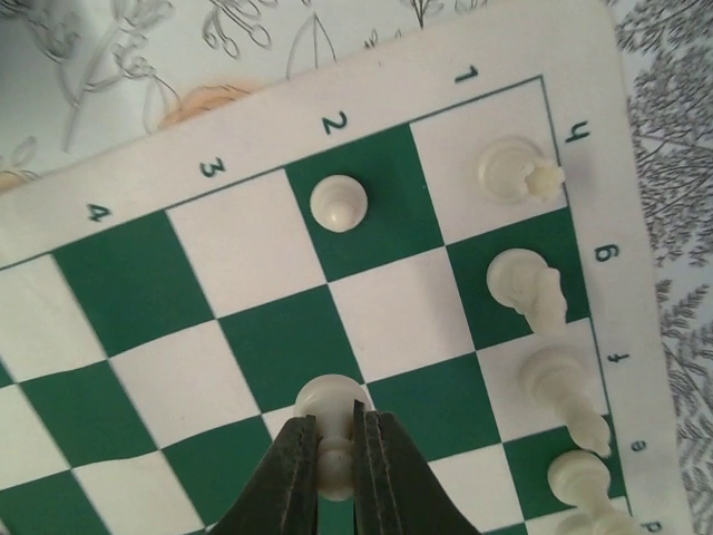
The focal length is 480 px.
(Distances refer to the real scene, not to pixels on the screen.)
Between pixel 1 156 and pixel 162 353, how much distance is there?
7.4 cm

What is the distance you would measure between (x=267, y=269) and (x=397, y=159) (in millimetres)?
50

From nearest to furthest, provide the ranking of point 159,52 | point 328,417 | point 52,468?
1. point 328,417
2. point 159,52
3. point 52,468

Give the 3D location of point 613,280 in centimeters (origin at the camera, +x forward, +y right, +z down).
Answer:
(14.9, 7.8, 0.4)

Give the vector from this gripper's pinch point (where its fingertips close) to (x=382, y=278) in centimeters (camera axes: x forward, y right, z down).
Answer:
(5.1, 1.0, -3.2)

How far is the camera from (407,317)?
15.0 centimetres

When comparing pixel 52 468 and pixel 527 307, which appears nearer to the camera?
pixel 527 307

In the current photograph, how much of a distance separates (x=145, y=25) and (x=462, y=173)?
95 mm

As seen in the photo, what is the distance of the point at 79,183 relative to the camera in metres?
0.134

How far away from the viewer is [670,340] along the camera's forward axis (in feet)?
0.515

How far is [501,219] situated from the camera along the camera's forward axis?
5.59 inches

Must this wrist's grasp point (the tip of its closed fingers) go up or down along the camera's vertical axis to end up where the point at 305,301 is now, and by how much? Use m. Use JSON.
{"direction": "up", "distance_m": 0.024}

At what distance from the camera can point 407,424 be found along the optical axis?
162 mm

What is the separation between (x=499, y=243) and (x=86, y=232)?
0.404ft

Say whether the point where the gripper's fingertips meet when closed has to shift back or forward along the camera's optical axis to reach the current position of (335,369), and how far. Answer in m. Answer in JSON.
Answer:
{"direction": "forward", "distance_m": 0.060}

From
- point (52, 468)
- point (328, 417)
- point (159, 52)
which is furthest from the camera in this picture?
point (52, 468)

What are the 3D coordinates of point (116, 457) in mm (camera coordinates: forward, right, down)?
(162, -84, 67)

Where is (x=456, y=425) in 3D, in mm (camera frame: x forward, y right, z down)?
(163, 34, 53)

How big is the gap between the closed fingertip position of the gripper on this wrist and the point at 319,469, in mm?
11

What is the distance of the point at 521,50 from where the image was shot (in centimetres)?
12.9

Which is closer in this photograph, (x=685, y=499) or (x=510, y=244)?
(x=510, y=244)

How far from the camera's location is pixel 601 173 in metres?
0.139

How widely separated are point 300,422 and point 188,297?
0.075 meters

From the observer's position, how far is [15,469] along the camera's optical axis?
0.535 feet

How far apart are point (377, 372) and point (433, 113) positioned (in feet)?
0.267

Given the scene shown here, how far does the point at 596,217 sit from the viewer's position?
143 millimetres

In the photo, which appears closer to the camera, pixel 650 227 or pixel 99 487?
pixel 650 227
